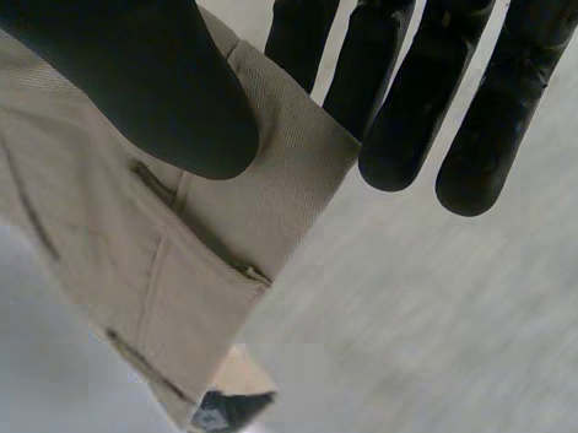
Q1. If I'm looking through this camera, how far away is point (x=394, y=275)?
A1. around 59.4 cm

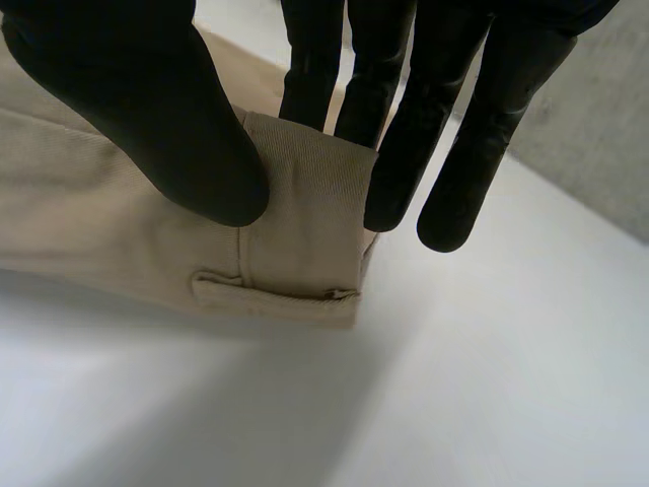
Q2. If I'm looking through this camera, how far away is point (x=495, y=386)?
A2. around 22.4 cm

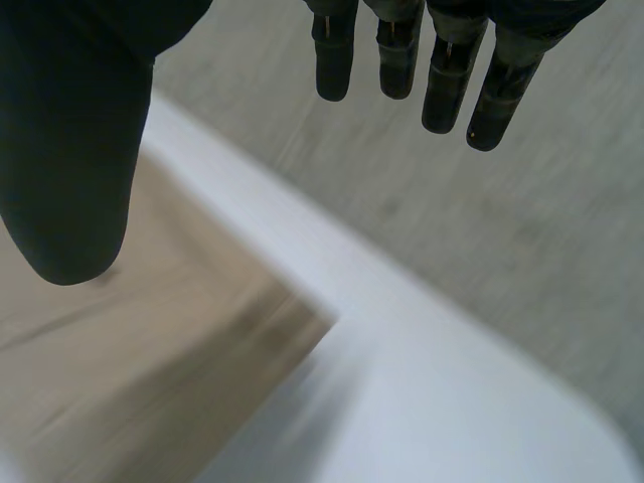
Q3. If I'm looking through this camera, how far away is point (x=637, y=179)?
A3. around 50.0 cm

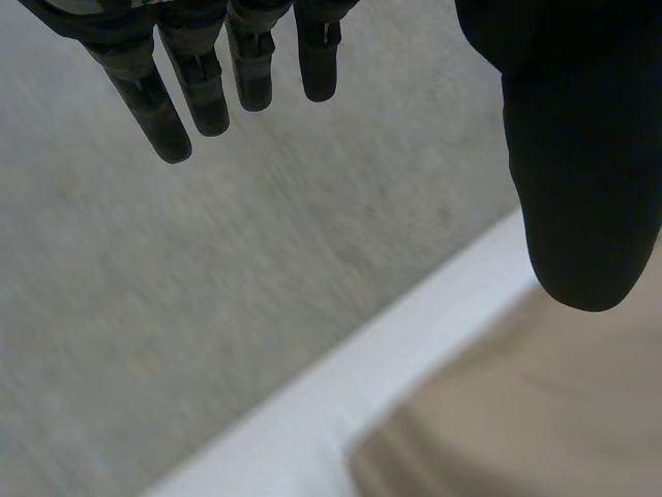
Q4. If I'm looking through this camera, how far away is point (x=462, y=42)?
A4. around 72.1 cm

